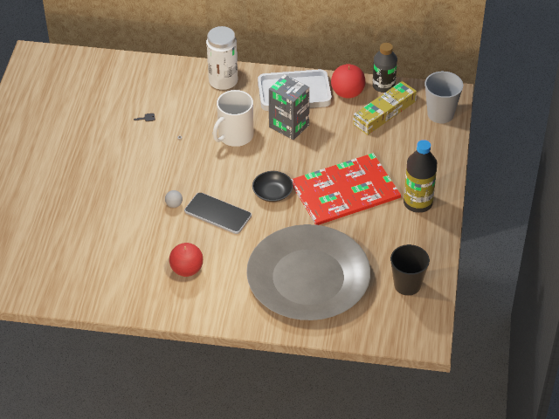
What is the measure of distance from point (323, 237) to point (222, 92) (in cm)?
53.8

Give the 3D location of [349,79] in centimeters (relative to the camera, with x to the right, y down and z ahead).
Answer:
(16.8, -31.0, 343.4)

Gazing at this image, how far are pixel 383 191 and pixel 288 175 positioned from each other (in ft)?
0.737

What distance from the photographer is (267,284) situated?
10.149ft

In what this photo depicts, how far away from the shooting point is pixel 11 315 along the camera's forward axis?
305.9 cm

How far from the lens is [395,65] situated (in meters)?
3.450

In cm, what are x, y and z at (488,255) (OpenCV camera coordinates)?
(62.9, 13.8, 432.4)

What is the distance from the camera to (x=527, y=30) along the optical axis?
5.004 metres

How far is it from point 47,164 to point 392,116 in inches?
32.46

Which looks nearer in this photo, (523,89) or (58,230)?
(58,230)

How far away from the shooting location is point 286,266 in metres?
3.131

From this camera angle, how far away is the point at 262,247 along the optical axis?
3147 millimetres

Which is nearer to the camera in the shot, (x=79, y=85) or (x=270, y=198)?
(x=270, y=198)

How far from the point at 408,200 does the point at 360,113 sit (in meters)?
0.287

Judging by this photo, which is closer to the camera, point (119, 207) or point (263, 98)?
point (119, 207)

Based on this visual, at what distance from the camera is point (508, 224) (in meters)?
4.405

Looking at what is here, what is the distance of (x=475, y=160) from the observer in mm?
4589
